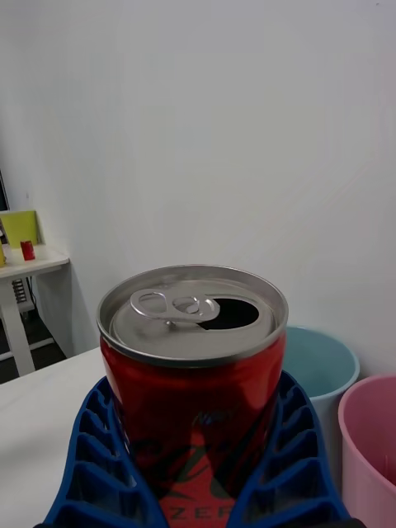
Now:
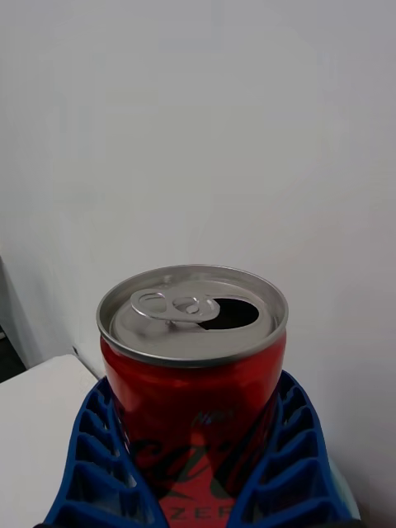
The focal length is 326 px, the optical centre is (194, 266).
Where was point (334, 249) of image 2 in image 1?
[345, 220]
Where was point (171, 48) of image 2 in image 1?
[256, 117]
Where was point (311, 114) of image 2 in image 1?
[333, 154]
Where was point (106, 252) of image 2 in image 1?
[190, 242]
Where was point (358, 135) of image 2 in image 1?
[355, 164]
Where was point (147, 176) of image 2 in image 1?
[232, 187]
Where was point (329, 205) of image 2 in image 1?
[342, 197]
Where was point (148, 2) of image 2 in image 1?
[243, 93]
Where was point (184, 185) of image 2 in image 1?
[258, 192]
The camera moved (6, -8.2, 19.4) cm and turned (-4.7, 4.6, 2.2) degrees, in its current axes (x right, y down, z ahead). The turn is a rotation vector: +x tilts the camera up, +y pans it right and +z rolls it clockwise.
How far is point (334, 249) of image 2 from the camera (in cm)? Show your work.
Match in image 1: (345, 220)
Lens distortion: small
Without the rotation = (345, 220) rotated by (4.7, -4.6, -2.2) degrees = (314, 189)
Shift in y = 189 − 249 = -60 px
Pixels from centre = 189 − 266 = -77 px
Depth = (focal length × move down − pixels from centre × move ahead) / shift = (326 × (-8.2) − (-77) × 19.4) / (-60) = (-2673.2 − (-1493.8)) / (-60) = -1179.4 / (-60) = 19.7 cm
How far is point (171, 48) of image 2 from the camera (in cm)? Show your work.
Match in image 1: (256, 117)
Lens distortion: too large to triangulate
Depth ≈ 24.5 cm
